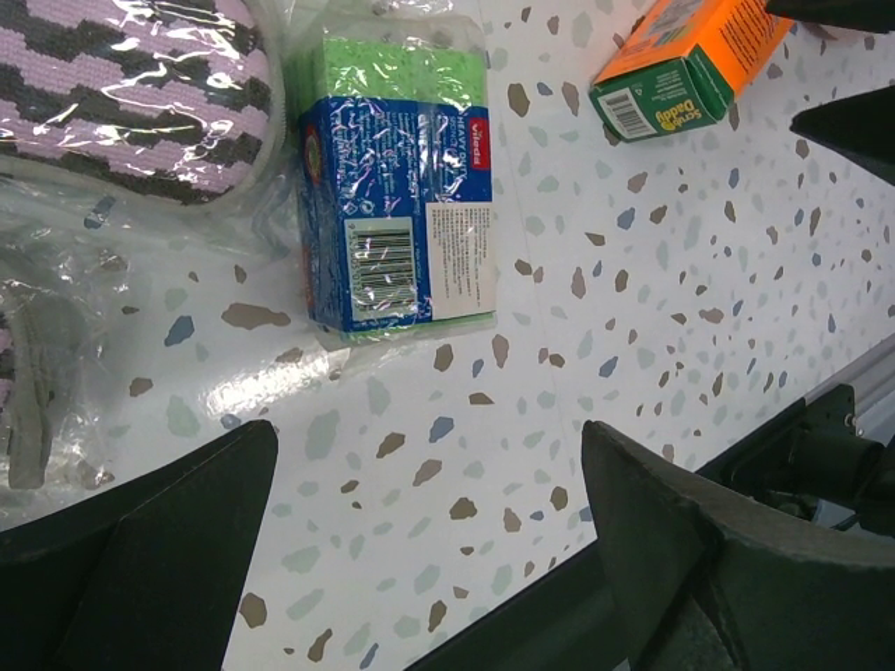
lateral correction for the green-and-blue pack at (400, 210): left
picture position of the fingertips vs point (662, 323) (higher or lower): lower
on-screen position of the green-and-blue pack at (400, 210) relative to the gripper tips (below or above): above
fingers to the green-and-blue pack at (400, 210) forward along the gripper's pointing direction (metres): 0.105
